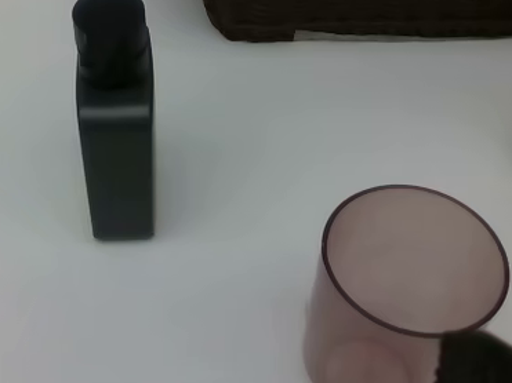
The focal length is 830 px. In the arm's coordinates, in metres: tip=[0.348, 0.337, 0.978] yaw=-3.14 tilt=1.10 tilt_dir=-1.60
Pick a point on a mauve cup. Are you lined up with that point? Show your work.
Mauve cup: at (414, 272)
Spot straight below the gripper: below the picture
Gap right in the picture ≈ 0.121 m
Gap up in the picture ≈ 0.133 m
Picture right, in the arm's axes = (cos(yaw), sin(yaw)) = (cos(-3.14), sin(-3.14)) = (-1.000, -0.002)
Picture up, in the arm's axes = (-sin(yaw), cos(yaw)) = (0.002, -1.000)
Move = gap right × picture right + gap up × picture up = 0.121 × (-1.000, -0.002) + 0.133 × (0.002, -1.000) = (-0.121, -0.133) m
Target = tip + move = (0.348, 0.337) + (-0.121, -0.133) = (0.227, 0.204) m
Length of the move = √((-0.121)² + (-0.133)²) = 0.180 m
Lined up (within 0.02 m)? 0.180 ≥ 0.02, so no
